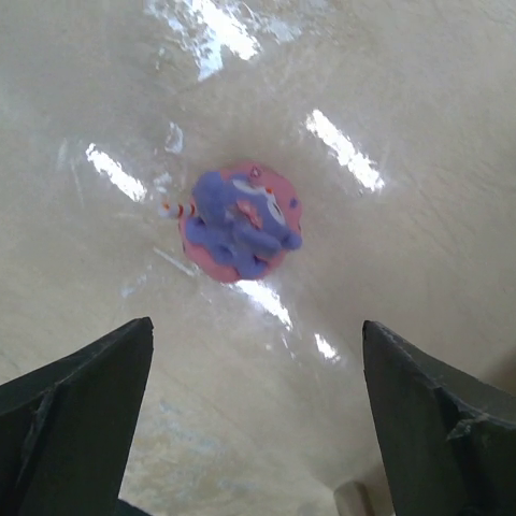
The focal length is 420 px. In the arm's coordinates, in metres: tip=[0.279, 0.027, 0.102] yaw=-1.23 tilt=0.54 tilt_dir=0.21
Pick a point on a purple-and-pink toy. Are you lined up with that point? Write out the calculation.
Purple-and-pink toy: pixel (240, 228)
Going straight down, the gripper lands at: (250, 272)
Error right in the image ≈ -0.005 m
Error up in the image ≈ 0.027 m
Image right, in the arm's axes = (cos(yaw), sin(yaw)) = (cos(-1.23), sin(-1.23)) = (0.334, -0.942)
Image up, in the arm's axes = (-sin(yaw), cos(yaw)) = (0.942, 0.334)
Move = error right × image right + error up × image up = -0.005 × (0.334, -0.942) + 0.027 × (0.942, 0.334) = (0.024, 0.014) m
Goal = tip + move = (0.279, 0.027) + (0.024, 0.014) = (0.303, 0.041) m
Distance to move = √(0.024² + 0.014²) = 0.028 m
Lined up (within 0.02 m)? 0.028 ≥ 0.02, so no
